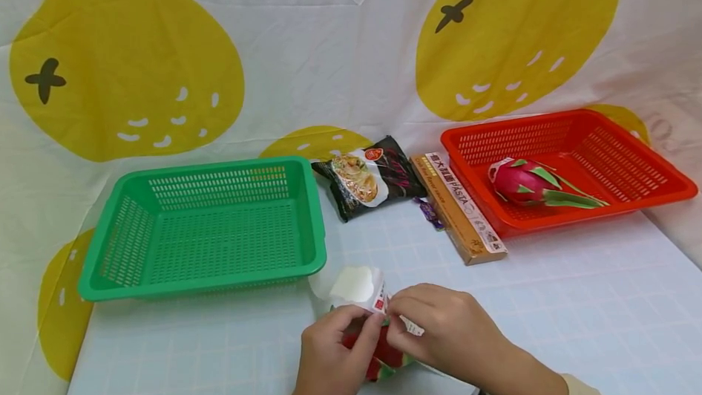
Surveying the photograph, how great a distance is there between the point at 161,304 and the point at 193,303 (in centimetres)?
5.3

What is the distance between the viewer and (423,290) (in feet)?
1.119

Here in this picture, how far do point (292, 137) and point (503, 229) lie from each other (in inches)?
17.05

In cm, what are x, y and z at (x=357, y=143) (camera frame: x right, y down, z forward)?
(1.3, -12.8, 73.7)

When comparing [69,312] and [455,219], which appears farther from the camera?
[455,219]

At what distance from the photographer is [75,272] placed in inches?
19.83

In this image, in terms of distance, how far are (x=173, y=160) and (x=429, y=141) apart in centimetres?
53.7

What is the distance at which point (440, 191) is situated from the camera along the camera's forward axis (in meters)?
0.692

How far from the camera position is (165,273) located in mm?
571

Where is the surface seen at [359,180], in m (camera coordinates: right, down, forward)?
(0.015, -0.038, 0.682)

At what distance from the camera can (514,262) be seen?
620mm

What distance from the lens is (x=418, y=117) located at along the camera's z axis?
2.330ft

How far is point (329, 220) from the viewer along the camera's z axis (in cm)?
67.4

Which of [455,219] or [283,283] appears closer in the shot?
[283,283]

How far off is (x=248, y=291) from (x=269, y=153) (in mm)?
302

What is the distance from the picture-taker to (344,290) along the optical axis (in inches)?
14.77

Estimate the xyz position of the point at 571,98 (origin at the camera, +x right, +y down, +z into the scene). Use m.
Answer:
(0.446, -0.223, 0.737)

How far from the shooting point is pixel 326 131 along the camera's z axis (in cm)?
69.0

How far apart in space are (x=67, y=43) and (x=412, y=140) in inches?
23.91

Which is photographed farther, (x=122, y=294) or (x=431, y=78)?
(x=431, y=78)

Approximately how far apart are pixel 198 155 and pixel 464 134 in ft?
1.757
